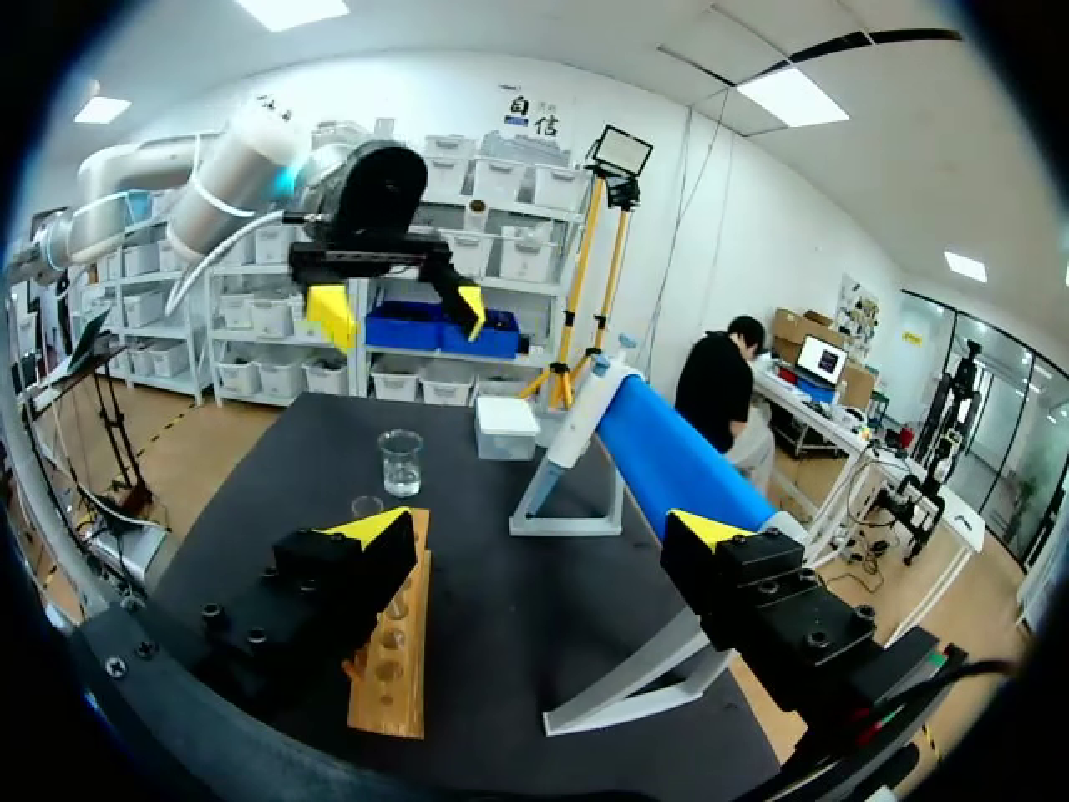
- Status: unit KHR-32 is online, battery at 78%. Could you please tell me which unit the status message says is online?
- The status message says that unit KHR-32 is online.
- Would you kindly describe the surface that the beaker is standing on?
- The beaker is standing on a flat, black tabletop.
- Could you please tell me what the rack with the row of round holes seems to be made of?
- It seems to be wood.
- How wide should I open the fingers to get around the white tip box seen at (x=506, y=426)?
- 0.113 meters
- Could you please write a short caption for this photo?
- A robot gripper reaches over a lab bench while another robotic arm hovers nearby.
